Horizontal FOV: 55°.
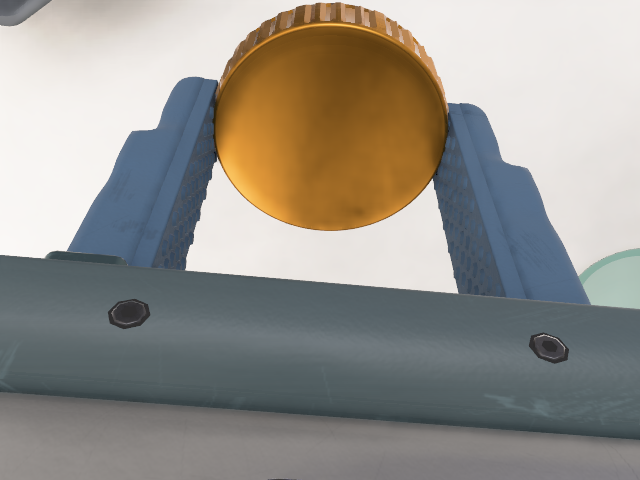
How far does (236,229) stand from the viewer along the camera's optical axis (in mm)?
312

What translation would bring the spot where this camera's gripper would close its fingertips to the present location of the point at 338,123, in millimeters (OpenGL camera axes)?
(2, -3, 15)

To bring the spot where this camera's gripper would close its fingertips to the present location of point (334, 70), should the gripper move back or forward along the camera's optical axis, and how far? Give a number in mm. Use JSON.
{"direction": "back", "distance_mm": 24}

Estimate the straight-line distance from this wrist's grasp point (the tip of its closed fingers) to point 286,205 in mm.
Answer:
24

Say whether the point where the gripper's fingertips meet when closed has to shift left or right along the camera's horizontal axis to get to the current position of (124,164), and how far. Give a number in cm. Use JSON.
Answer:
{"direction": "left", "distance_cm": 4.0}

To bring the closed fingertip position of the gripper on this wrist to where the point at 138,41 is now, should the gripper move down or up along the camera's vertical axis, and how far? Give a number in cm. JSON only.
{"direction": "up", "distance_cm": 5.1}

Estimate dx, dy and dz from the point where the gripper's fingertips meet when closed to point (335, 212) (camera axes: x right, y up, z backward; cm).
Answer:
(0.2, -2.3, -0.2)

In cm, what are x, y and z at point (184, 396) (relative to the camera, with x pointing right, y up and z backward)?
(-1.4, -1.6, -6.4)

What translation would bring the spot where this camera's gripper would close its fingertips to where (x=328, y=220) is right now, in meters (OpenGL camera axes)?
(0.000, -0.025, -0.003)

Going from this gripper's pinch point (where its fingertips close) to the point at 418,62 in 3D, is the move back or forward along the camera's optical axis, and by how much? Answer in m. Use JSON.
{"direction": "back", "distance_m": 0.025}

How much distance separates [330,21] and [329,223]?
54mm

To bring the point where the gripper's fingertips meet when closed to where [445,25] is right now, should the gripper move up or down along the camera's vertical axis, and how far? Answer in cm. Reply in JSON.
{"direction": "up", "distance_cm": 5.5}

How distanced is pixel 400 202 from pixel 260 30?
5.6cm

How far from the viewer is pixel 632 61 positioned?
25.2cm

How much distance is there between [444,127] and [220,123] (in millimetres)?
54

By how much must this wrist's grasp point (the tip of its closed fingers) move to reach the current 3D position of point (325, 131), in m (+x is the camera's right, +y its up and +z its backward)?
(-0.001, -0.004, 0.014)

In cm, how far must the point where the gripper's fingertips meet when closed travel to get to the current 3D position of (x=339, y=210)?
2.3

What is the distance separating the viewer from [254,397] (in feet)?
0.211

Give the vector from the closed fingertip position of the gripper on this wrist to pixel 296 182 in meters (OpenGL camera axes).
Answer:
(-0.008, -0.016, 0.004)

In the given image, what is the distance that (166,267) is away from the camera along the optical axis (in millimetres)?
107
